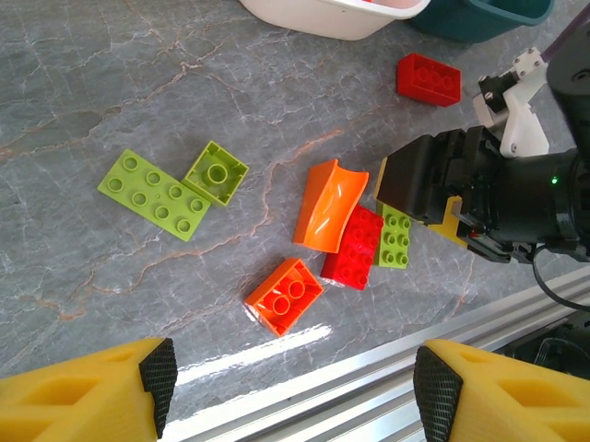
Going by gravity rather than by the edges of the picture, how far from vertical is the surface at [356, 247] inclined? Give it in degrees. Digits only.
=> 87
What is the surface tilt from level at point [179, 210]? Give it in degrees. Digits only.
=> 1
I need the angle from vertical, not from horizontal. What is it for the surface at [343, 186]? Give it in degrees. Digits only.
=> 78
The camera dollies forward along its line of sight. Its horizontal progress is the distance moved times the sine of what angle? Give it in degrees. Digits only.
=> 28
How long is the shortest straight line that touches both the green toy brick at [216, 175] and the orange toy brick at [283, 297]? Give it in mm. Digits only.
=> 59
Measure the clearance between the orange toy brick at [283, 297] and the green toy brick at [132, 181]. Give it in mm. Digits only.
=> 58
